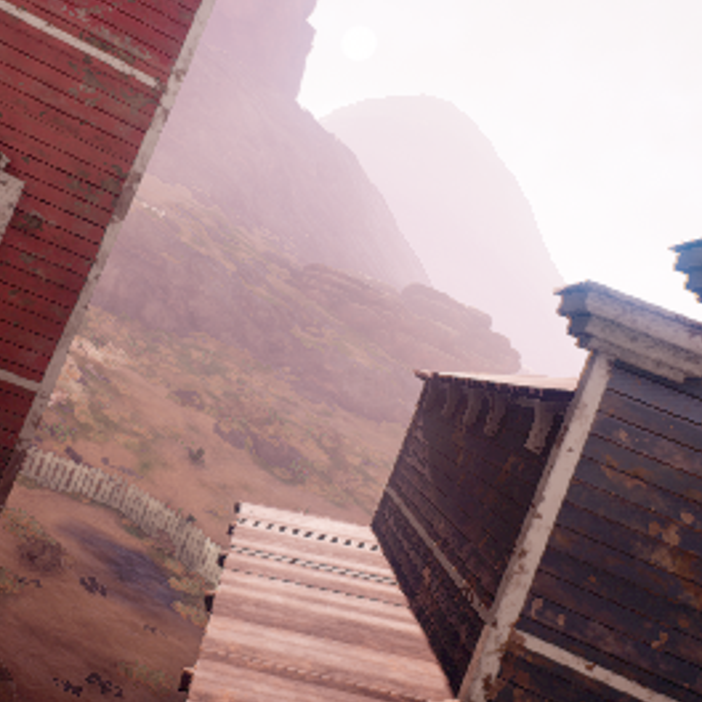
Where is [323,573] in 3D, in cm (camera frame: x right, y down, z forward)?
(-51, 292, 1202)

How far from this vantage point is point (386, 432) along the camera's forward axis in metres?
47.3

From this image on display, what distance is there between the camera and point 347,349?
171 feet

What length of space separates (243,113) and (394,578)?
68.6 metres

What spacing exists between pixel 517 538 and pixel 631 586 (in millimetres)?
965

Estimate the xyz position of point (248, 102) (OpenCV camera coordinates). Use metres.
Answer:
(-9.76, -23.27, 76.99)

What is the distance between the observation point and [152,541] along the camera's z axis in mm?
24708

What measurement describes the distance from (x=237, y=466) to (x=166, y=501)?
5826 mm

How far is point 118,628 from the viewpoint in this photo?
17.7 meters

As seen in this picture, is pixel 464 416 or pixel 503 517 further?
pixel 464 416

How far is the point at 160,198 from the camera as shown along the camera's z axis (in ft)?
189

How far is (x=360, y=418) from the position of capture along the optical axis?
47.7 metres

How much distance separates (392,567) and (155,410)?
22810mm

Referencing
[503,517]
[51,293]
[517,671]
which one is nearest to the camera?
[517,671]

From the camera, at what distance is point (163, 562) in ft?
77.1

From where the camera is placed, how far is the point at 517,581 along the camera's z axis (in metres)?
8.28

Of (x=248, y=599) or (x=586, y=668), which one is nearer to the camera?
(x=586, y=668)

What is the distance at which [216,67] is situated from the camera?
75.8 m

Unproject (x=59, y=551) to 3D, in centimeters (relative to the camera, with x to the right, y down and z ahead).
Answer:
(-683, 463, 1938)

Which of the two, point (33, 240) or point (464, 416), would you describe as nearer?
point (33, 240)

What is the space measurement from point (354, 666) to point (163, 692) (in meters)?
8.64

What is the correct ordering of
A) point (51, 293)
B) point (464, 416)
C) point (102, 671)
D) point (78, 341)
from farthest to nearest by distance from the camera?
point (78, 341) → point (102, 671) → point (464, 416) → point (51, 293)

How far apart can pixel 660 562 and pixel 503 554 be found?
4.22 feet
